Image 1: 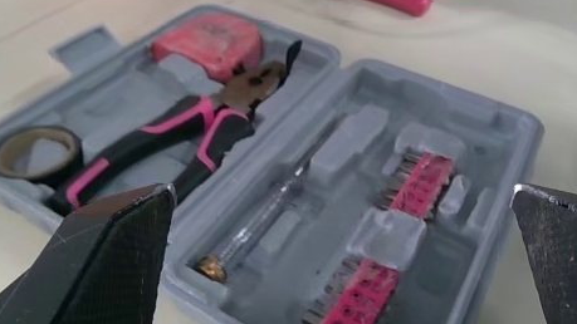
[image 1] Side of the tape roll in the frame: left.
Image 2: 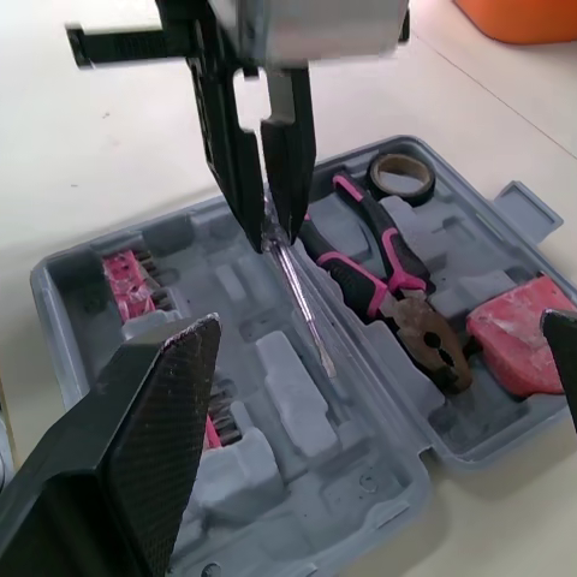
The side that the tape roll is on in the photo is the right.
